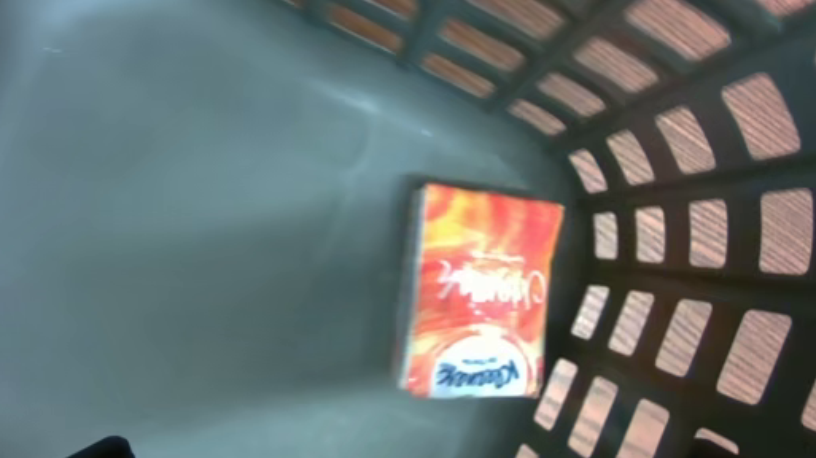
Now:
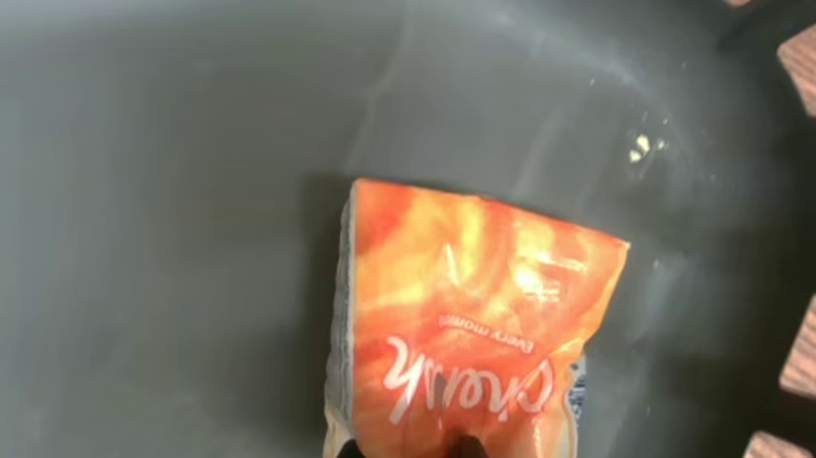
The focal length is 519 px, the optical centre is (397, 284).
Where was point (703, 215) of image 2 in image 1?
[564, 195]
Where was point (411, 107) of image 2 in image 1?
[399, 134]
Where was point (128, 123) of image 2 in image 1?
[237, 144]
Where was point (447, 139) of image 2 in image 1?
[420, 152]
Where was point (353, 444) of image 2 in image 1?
on the gripper
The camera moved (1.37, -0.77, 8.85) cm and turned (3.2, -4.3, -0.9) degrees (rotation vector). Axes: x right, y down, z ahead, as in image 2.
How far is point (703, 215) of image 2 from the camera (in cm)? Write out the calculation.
In image 1: (564, 195)
Lens distortion: small
Corrected for the turn = (564, 195) rotated by (-3.2, 4.3, 0.9) degrees = (608, 226)
Shift in x = 608 − 703 = -95 px
Pixels from centre = 608 − 397 = 211 px
Depth = (focal length × move right − pixels from centre × move ahead) ÷ shift = (519 × 1.37 − 211 × 8.85) ÷ (-95) = (711.03 − 1867.35) ÷ (-95) = -1156.32 ÷ (-95) = 12.2 cm
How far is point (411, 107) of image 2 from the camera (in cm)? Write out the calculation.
In image 1: (399, 134)
Lens distortion: small
Corrected for the turn = (399, 134) rotated by (-3.2, 4.3, 0.9) degrees = (440, 165)
Shift in y = 165 − 107 = 58 px
Pixels from centre = 165 − 284 = -119 px
Depth = (focal length × move down − pixels from centre × move ahead) ÷ shift = (519 × (-0.77) − (-119) × 8.85) ÷ 58 = (-399.63 − (-1053.15)) ÷ 58 = 653.52 ÷ 58 = 11.3 cm
